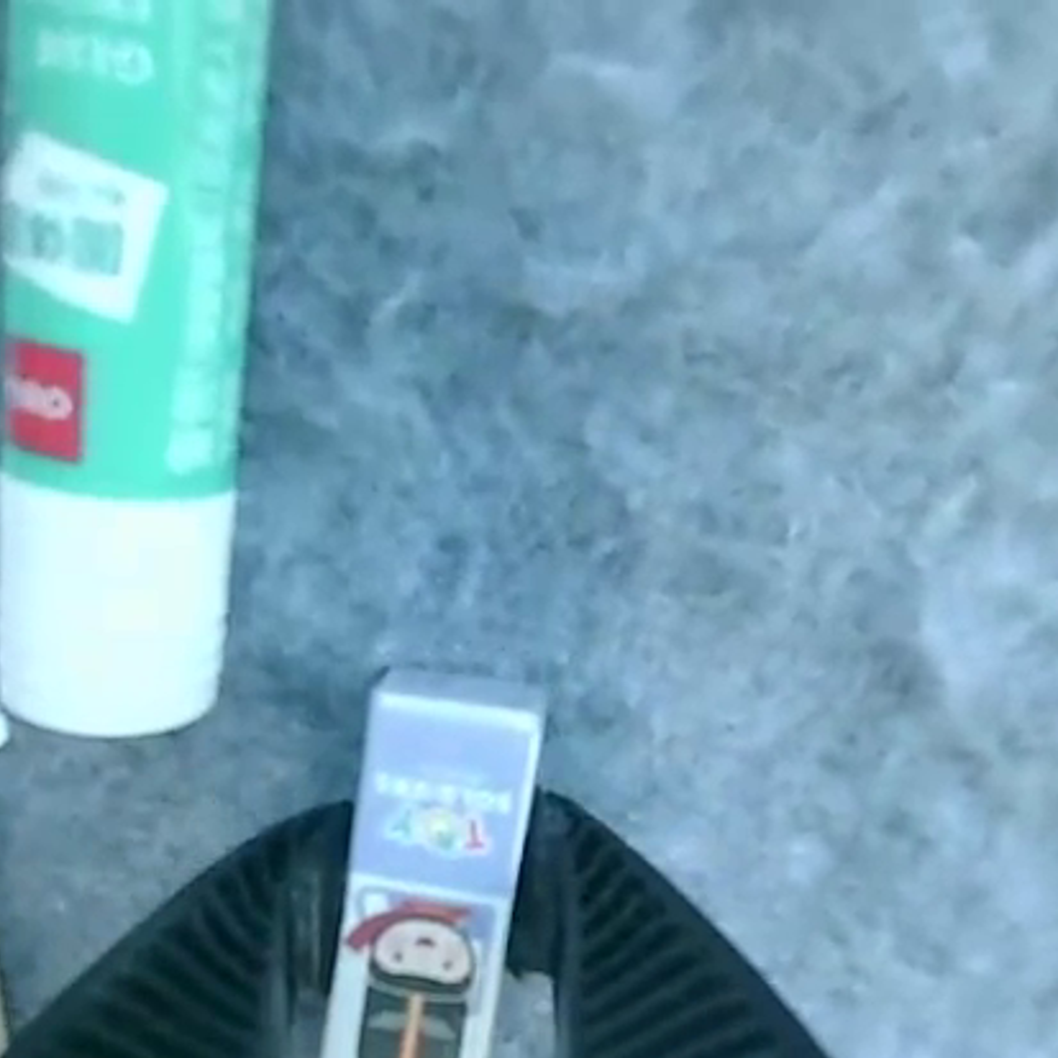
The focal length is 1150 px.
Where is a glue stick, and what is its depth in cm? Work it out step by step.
Pixel: (129, 331)
Edges: (3, 361), (241, 371)
Size in pixels = sqrt((241 - 3)**2 + (371 - 361)**2) = 238 px
Real size ~ 1.8 cm
Depth = focal length * real size / size in pixels = 1150 * 1.8 / 238 = 8.7 cm
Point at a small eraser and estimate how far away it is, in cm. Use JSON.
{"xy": [403, 1051], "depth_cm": 11.1}
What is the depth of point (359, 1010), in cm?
11.1
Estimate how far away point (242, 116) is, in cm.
8.9
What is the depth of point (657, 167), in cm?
10.1
